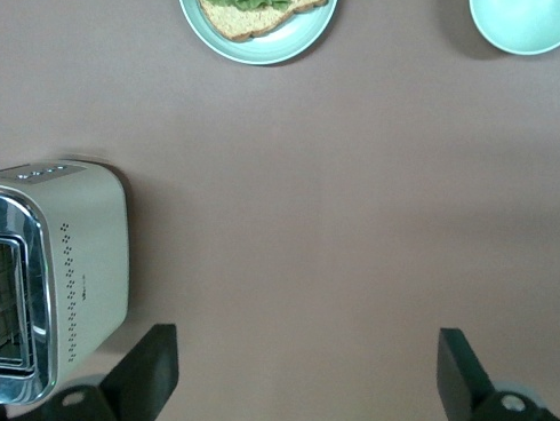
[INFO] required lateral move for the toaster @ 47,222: left
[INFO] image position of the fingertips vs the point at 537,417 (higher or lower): higher
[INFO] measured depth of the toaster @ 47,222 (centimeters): 45.1
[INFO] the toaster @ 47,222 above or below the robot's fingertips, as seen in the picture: above
